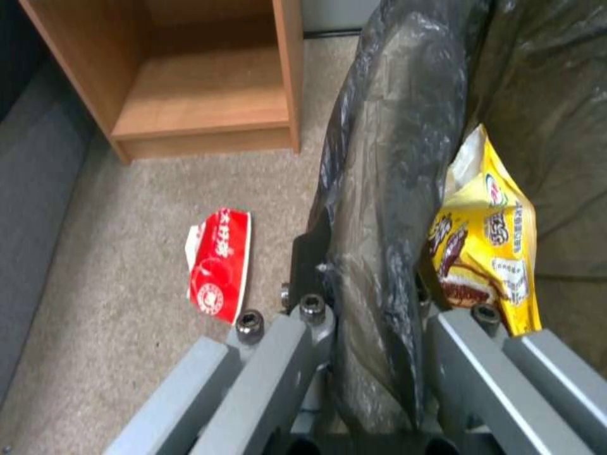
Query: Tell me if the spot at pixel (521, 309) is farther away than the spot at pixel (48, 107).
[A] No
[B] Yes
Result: A
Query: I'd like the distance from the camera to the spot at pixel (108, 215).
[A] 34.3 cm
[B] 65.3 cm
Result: B
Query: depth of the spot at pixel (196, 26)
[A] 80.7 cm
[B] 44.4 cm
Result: A
